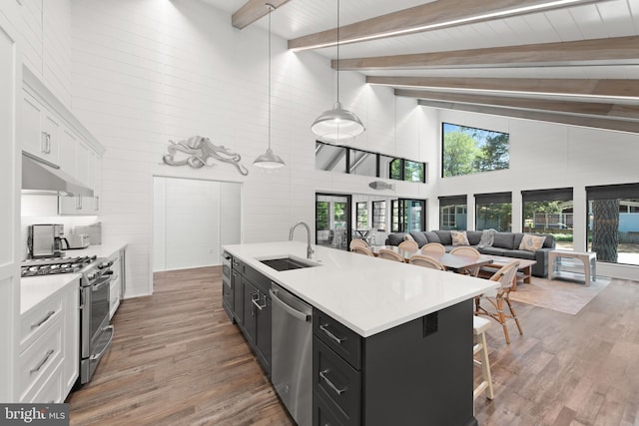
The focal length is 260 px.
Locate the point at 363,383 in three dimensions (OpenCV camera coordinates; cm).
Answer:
(19, 72, 111)

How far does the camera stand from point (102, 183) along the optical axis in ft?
13.3

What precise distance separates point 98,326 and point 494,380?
11.1ft

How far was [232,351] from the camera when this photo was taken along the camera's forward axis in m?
2.56

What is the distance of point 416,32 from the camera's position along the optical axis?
3.96 meters

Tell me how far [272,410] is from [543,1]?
4458 mm

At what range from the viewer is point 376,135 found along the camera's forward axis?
754 cm

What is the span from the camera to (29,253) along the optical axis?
9.05 ft

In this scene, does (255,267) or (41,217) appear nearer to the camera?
(255,267)

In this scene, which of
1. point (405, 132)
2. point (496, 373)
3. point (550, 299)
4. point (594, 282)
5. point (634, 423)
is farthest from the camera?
point (405, 132)

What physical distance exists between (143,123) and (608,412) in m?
6.26

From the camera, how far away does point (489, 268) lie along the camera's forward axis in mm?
5312

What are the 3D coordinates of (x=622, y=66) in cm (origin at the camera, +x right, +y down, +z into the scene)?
(394, -191, 340)

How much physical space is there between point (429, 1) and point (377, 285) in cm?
409

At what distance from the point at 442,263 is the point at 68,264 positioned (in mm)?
4250

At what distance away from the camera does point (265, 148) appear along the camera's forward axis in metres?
5.57

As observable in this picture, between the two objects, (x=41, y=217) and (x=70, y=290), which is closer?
(x=70, y=290)

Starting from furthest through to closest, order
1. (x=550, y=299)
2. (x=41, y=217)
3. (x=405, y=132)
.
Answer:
1. (x=405, y=132)
2. (x=550, y=299)
3. (x=41, y=217)

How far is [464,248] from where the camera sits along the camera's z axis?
4480 millimetres

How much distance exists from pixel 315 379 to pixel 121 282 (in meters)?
3.87

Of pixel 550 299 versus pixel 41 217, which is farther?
pixel 550 299

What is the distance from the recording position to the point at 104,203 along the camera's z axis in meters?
4.08

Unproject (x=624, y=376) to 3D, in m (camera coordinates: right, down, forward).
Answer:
(2.54, 1.36, 2.17)
